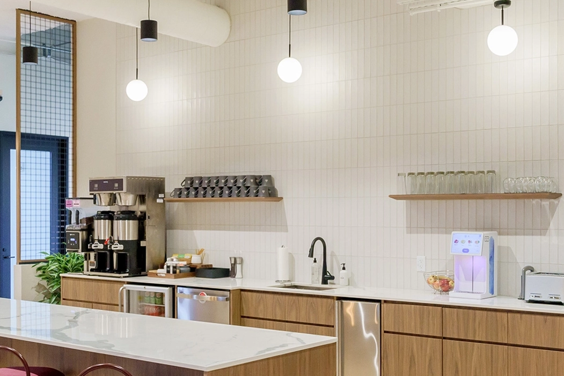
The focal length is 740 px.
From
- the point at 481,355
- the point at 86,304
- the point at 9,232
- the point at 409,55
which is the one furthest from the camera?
the point at 9,232

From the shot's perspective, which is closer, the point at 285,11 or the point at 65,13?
the point at 285,11

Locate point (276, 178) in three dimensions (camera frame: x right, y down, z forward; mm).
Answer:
(-52, -76, 6614)

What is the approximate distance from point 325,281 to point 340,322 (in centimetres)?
72

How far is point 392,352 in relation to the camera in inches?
204

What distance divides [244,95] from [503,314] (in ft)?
10.7

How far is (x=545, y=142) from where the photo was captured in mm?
5165

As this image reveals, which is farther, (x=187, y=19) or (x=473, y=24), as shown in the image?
(x=187, y=19)

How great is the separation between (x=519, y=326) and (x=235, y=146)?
325 centimetres

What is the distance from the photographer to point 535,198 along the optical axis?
16.5 feet

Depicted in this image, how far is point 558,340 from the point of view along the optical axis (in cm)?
449

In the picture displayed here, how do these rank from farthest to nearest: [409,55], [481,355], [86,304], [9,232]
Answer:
[9,232], [86,304], [409,55], [481,355]

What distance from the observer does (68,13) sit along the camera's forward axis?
8168 mm

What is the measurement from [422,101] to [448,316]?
1.73m

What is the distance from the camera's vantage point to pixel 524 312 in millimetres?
4604

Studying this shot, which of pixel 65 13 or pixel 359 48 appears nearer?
pixel 359 48

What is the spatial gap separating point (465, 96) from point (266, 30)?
2066 millimetres

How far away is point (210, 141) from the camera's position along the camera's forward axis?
7.11 meters

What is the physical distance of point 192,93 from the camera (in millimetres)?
7271

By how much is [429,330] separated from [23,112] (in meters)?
5.04

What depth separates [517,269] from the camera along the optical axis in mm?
5226

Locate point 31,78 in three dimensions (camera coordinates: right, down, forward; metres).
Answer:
(-2.66, -1.16, 8.00)

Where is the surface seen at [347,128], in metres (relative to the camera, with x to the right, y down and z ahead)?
(0.54, -0.48, 6.16)
